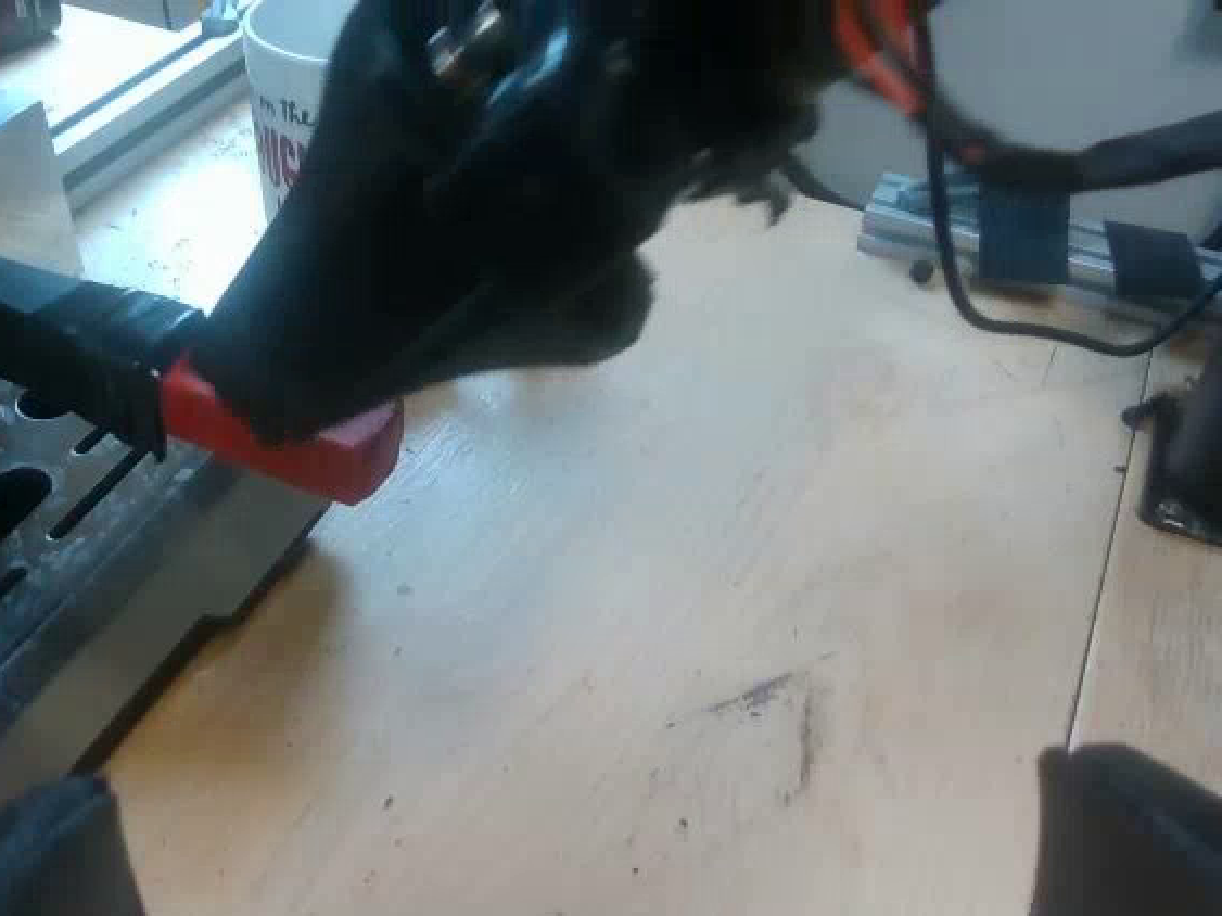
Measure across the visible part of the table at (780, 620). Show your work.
Actual size ≈ 27.7 cm
Opposite edges: (248, 620), (1088, 620)
Apparent size = 1088 - 248 = 840 px
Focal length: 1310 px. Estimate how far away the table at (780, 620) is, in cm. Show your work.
Depth = focal length · actual size / apparent size = 1310 · 27.7 / 840 = 43.2 cm
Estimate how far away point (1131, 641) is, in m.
0.44
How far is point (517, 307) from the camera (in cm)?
20.2
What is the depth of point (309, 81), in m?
0.51
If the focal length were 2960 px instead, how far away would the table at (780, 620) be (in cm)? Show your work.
Depth = focal length · actual size / apparent size = 2960 · 27.7 / 840 = 97.6 cm
